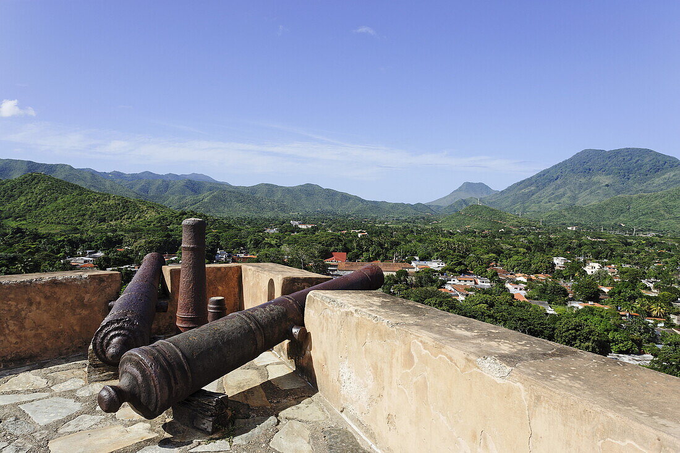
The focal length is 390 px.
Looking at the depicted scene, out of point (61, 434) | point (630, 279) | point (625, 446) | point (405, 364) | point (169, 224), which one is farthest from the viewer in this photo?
point (169, 224)

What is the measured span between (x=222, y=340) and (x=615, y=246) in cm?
8615

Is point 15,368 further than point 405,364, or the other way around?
point 15,368

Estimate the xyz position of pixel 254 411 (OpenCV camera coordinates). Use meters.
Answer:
(-0.53, 1.15, 2.43)

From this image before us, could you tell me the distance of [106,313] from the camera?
3.57 metres

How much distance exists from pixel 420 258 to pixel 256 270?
204ft

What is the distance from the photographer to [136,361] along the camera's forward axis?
1871 millimetres

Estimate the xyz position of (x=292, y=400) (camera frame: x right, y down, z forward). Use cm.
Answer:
(-31, 115, 258)

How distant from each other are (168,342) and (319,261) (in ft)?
161

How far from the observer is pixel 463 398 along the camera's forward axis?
1.50 meters

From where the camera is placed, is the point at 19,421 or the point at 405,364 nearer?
the point at 405,364

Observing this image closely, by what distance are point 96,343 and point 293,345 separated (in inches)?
51.2

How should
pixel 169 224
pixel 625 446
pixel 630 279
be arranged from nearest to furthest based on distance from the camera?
pixel 625 446
pixel 630 279
pixel 169 224

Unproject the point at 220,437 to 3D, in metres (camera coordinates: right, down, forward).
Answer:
(-0.65, 1.15, 2.12)

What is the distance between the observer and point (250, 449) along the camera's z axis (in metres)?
2.04

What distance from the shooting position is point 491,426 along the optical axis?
139 centimetres

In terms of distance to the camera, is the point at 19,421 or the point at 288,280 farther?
the point at 288,280

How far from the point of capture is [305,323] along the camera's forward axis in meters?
2.74

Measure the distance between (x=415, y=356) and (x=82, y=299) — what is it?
3107 millimetres

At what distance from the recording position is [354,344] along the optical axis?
2227mm

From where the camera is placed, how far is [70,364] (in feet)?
10.4

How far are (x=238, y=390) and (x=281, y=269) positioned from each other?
4.81 ft

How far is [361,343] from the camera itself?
2.16m
